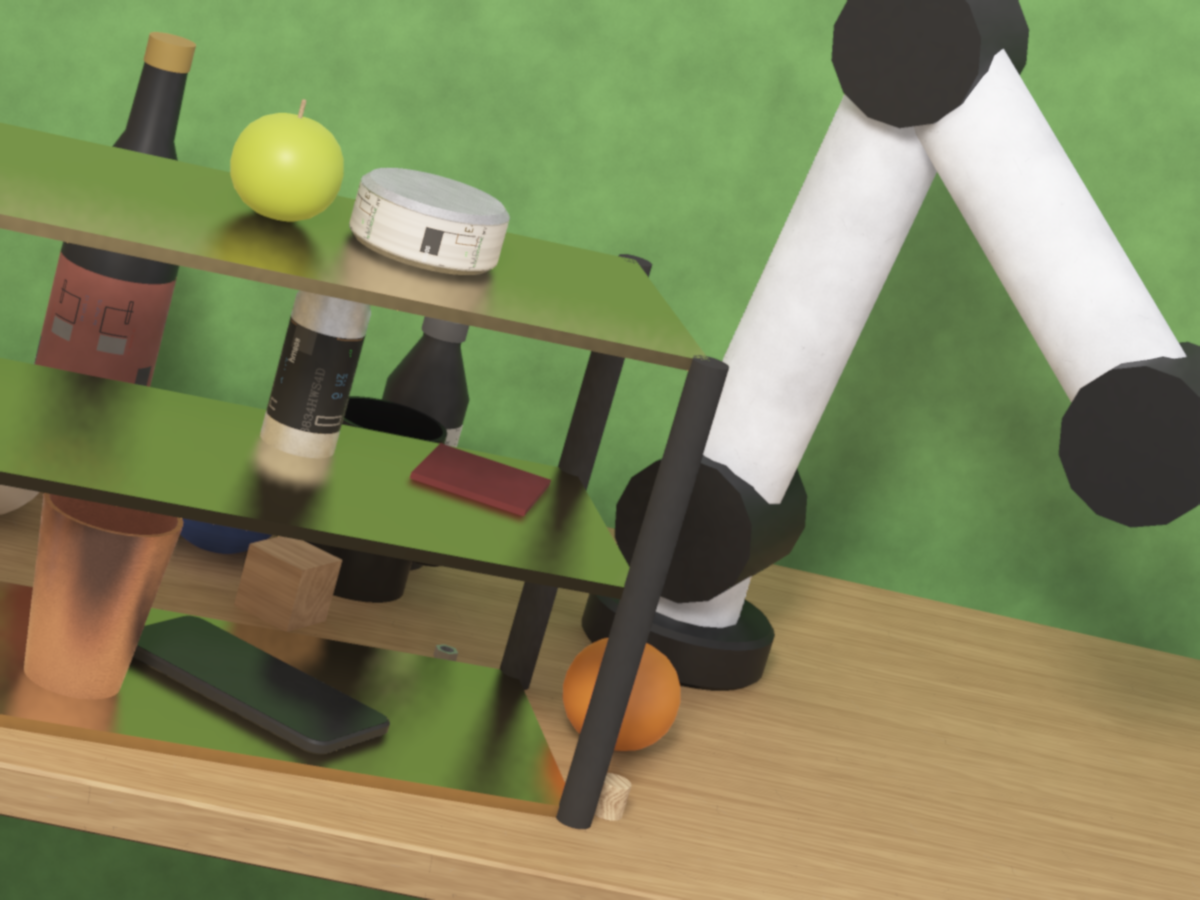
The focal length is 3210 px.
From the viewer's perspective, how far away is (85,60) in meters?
2.292

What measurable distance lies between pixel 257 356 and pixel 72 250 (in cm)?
34.7

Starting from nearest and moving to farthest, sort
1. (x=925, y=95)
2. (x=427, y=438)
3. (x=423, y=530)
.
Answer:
(x=423, y=530) < (x=925, y=95) < (x=427, y=438)

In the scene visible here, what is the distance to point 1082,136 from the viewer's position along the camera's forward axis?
2.395 metres

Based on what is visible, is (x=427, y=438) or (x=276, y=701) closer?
(x=276, y=701)

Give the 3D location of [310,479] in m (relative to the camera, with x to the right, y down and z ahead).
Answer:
(-0.162, 0.016, 1.798)

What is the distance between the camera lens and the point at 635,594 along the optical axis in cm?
176.6

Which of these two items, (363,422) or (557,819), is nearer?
(557,819)

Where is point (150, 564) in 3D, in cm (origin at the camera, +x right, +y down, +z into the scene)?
(-24.4, 6.2, 174.8)

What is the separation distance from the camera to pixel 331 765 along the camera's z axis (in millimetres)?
1778

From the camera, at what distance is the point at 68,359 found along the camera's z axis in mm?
2057

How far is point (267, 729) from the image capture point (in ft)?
5.896

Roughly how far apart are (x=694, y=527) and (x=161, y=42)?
17.87 inches

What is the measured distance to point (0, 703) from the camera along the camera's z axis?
1735 mm

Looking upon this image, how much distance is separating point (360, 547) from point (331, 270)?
0.497 ft

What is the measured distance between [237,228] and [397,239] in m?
0.087

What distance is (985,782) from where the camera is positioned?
6.731 ft

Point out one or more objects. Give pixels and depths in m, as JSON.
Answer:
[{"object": "block", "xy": [287, 583], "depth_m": 1.961}, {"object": "phone", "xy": [257, 685], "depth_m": 1.834}]
